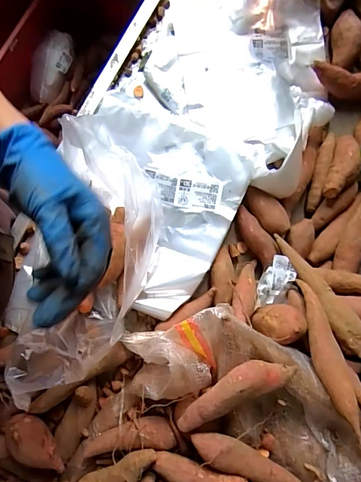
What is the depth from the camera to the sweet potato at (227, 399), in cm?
37.8
